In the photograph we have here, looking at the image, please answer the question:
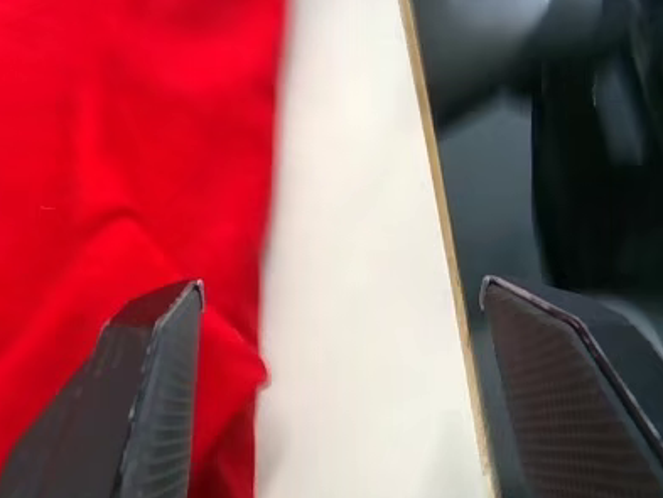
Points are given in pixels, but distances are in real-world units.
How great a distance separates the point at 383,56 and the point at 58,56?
3.77 inches

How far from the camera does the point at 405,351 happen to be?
0.156 m

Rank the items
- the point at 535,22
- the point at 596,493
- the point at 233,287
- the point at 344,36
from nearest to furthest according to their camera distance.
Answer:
the point at 596,493 → the point at 233,287 → the point at 344,36 → the point at 535,22

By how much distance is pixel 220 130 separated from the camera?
14.3 cm

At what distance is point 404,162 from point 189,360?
110 millimetres

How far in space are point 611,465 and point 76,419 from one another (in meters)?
0.053

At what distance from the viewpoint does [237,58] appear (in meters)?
0.153

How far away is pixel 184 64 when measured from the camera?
0.147 m

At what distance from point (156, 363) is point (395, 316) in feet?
0.313

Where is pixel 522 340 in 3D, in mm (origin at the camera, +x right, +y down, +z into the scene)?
(25, 12, 90)

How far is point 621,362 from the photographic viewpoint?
7.2cm

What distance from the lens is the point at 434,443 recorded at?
0.149 metres

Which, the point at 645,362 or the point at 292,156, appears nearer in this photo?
the point at 645,362

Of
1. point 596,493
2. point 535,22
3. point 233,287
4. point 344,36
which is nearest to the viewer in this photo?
point 596,493

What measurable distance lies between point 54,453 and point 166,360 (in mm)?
16

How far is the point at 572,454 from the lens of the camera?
0.076 m

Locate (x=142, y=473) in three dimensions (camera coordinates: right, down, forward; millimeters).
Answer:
(-18, 22, 62)

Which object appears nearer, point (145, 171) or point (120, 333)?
point (120, 333)

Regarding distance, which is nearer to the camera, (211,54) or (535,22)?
(211,54)

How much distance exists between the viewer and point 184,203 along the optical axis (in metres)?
0.130

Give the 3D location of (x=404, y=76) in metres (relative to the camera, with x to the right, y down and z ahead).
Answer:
(0.021, -0.049, 0.193)

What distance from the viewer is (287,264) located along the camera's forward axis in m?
0.159

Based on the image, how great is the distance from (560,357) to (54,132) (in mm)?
99
